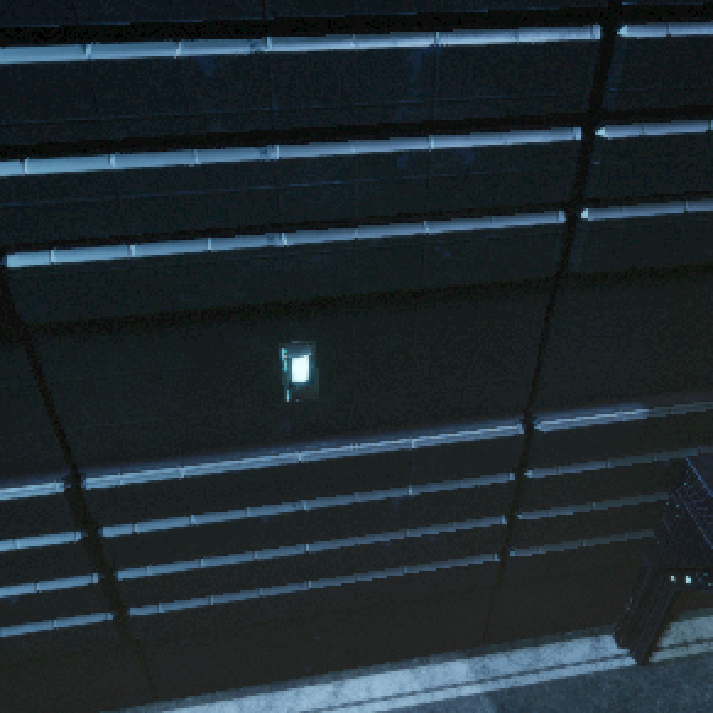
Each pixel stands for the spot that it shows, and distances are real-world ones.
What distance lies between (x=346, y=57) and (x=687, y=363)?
6345mm

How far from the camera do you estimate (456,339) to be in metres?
9.63

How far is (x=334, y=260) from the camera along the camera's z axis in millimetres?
8428

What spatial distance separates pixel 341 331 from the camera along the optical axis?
30.4ft

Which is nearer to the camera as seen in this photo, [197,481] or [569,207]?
[569,207]

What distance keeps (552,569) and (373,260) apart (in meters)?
6.96

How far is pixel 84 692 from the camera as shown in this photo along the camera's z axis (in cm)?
1292

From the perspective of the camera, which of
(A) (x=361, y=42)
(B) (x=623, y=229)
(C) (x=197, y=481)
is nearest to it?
(A) (x=361, y=42)

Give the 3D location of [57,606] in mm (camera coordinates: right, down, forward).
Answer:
(-4237, 3607, 11109)

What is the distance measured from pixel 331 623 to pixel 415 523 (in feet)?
9.55

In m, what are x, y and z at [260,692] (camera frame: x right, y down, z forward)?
(-1.69, 6.08, 13.70)

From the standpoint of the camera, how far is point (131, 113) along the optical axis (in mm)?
7190

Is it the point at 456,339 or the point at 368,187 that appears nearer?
the point at 368,187

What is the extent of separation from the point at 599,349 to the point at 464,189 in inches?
129

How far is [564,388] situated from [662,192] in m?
2.95

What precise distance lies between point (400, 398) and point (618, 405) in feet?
10.6

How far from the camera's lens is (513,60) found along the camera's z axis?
7452 millimetres

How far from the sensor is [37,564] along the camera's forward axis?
10.5 metres

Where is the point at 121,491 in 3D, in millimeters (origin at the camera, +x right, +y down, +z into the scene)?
(-2950, 1746, 9947)

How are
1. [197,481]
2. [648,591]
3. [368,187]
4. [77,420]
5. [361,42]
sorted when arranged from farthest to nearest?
[648,591], [197,481], [77,420], [368,187], [361,42]

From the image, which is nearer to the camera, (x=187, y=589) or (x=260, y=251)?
(x=260, y=251)

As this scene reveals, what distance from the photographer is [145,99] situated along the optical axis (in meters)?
7.13

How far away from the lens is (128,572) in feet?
36.1
